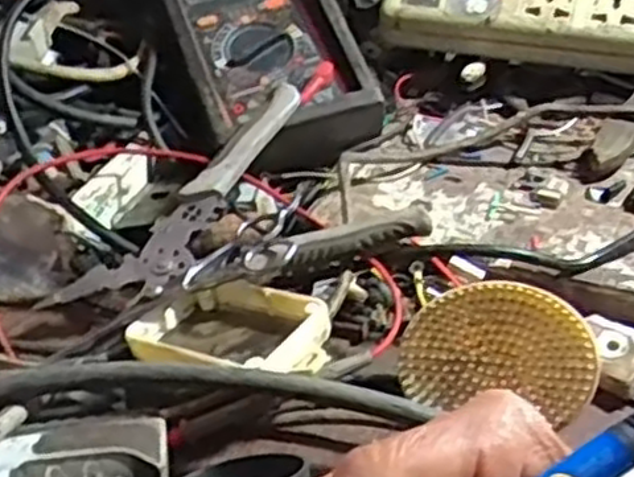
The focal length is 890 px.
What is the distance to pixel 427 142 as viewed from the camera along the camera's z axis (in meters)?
0.62

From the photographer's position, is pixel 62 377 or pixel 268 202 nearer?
pixel 62 377

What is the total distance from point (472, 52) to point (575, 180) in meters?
0.15

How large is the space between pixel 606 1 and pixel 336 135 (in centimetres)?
22.7

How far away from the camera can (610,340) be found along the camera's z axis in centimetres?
44.9

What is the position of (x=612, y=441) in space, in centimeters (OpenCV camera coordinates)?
(8.0, 5.5, 23.4)

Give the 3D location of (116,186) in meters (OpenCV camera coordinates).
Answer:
(-0.118, -0.030, 0.546)

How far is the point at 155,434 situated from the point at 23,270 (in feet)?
0.61

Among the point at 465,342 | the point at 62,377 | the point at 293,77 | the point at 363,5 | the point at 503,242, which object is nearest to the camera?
the point at 62,377

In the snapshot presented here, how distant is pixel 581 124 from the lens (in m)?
0.62

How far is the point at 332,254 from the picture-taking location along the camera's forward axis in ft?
1.55

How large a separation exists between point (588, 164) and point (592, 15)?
126mm

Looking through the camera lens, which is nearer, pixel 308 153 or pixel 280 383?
pixel 280 383

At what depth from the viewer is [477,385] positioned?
1.398 feet

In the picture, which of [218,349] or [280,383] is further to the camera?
[218,349]

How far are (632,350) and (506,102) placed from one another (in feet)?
0.85

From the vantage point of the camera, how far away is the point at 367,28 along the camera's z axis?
29.47 inches

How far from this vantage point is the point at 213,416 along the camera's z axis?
1.380ft

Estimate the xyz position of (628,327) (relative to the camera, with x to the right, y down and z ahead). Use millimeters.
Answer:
(162, 46, 452)

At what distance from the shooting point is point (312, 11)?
623mm

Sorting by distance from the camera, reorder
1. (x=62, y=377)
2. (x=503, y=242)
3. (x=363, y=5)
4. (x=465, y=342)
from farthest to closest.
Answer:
1. (x=363, y=5)
2. (x=503, y=242)
3. (x=465, y=342)
4. (x=62, y=377)

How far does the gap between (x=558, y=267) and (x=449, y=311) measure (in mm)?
81

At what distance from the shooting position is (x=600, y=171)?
0.56 m
